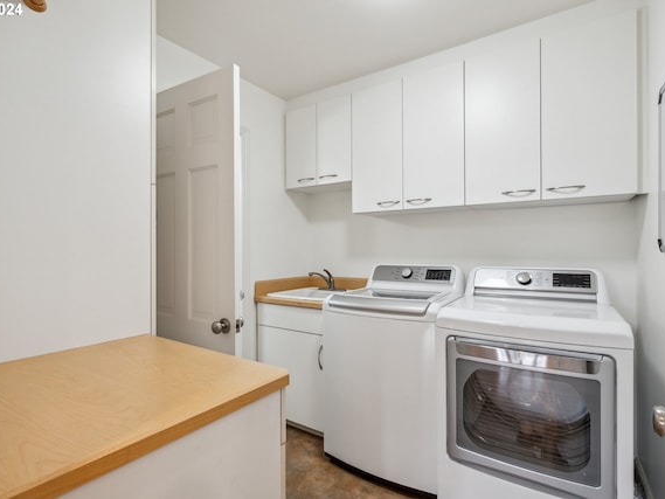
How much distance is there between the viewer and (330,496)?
169 cm

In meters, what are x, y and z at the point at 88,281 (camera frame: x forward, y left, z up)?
(1.14, 0.79, -0.10)

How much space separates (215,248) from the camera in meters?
1.59

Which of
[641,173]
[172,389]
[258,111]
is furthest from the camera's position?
[258,111]

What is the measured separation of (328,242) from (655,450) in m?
2.21

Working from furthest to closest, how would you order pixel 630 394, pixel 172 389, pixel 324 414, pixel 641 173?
pixel 324 414 → pixel 641 173 → pixel 630 394 → pixel 172 389

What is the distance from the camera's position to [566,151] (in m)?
1.65

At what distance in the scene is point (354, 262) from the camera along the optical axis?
2.70 metres

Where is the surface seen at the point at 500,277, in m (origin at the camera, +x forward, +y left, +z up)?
(1.91, -0.96, -0.16)

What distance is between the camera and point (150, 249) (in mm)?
1314

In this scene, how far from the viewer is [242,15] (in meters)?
1.85

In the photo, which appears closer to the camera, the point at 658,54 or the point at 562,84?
the point at 658,54

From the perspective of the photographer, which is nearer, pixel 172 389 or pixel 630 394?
pixel 172 389

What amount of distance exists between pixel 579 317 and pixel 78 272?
181cm

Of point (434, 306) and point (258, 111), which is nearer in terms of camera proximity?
point (434, 306)

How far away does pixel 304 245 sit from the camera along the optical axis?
115 inches

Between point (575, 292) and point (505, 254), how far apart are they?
46cm

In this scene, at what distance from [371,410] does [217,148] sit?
148 centimetres

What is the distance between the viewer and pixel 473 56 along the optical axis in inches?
77.1

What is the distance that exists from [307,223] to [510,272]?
5.45ft

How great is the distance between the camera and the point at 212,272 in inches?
63.2

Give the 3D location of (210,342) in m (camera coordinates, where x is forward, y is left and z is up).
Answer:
(1.60, 0.56, -0.43)

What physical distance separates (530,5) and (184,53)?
6.60 ft
